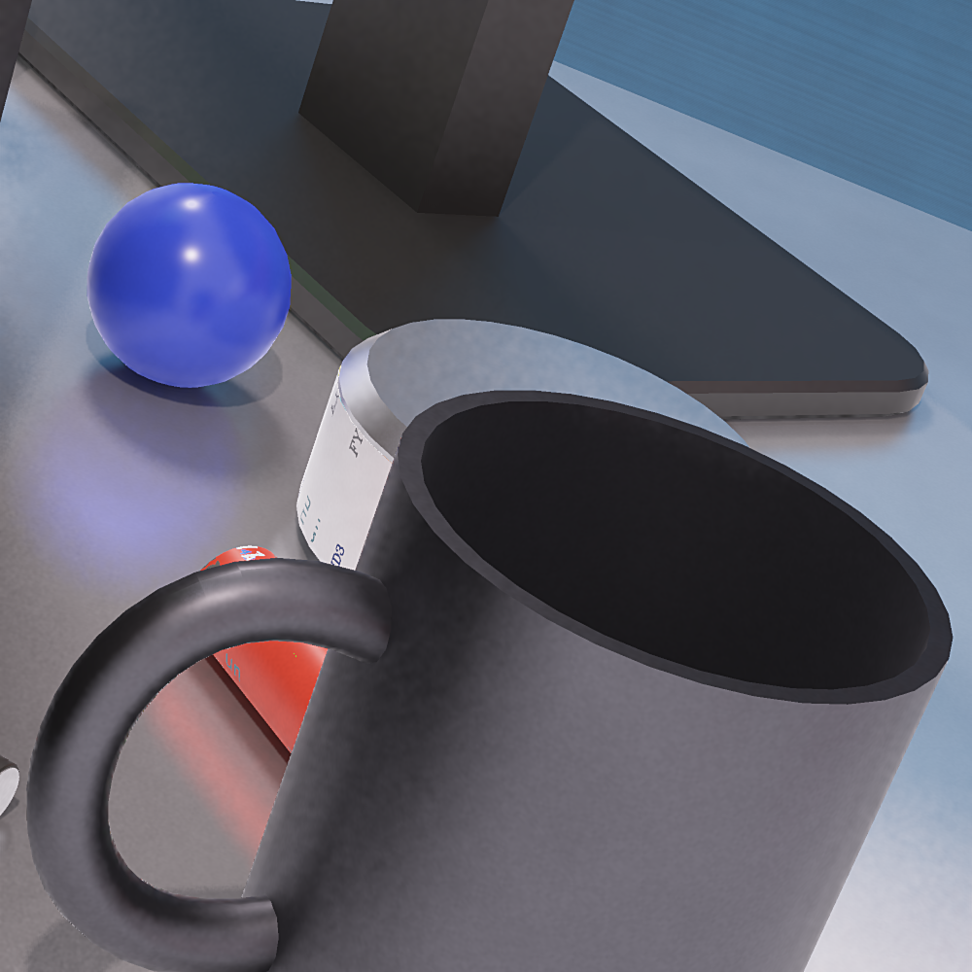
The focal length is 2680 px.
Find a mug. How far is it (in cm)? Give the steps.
Pixel: (529, 720)
Edges: (63, 680), (938, 680)
Size in the image = 938 - 63 = 875 px
True size ≈ 10.4 cm
Distance = focal length × true size / size in the image = 2680 × 10.4 / 875 = 31.9 cm
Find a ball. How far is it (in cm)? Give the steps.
Pixel: (189, 285)
Edges: (117, 213), (261, 357)
Size in the image = √((261 - 117)² + (357 - 213)²) = 204 px
True size ≈ 3.9 cm
Distance = focal length × true size / size in the image = 2680 × 3.9 / 204 = 51.2 cm
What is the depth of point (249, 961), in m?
0.340
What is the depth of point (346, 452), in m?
0.471
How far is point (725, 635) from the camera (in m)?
0.373
